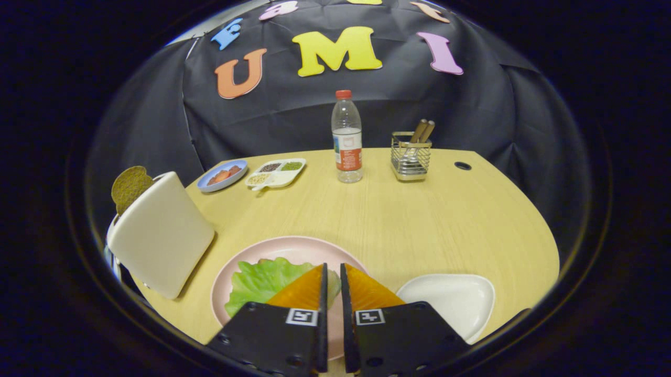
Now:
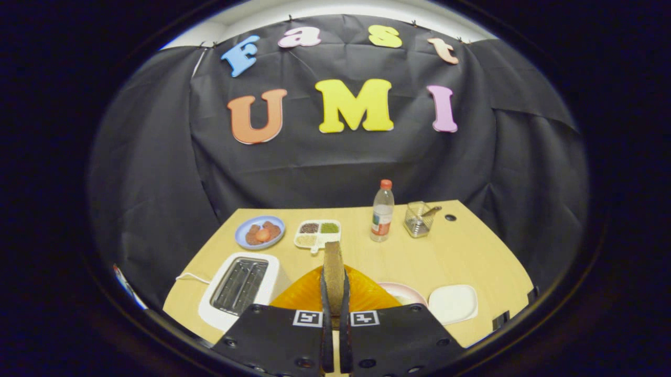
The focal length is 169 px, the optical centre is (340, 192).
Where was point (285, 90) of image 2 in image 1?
[265, 48]
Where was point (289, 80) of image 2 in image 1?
[269, 41]
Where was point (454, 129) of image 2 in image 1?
[458, 72]
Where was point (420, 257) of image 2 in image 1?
[400, 206]
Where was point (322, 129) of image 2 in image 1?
[300, 73]
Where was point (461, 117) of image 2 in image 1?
[467, 65]
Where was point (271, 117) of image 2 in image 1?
[252, 71]
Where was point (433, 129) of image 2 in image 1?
[431, 68]
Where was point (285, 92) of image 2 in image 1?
[265, 50]
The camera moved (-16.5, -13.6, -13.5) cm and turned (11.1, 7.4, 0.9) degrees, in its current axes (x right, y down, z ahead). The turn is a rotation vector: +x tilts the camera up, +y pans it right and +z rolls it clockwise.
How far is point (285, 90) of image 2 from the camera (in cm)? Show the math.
Match in image 1: (265, 48)
Lens distortion: too large to triangulate
Estimated depth ≈ 64.8 cm
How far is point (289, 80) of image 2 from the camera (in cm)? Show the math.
Match in image 1: (269, 41)
Lens distortion: too large to triangulate
Estimated depth ≈ 62.4 cm
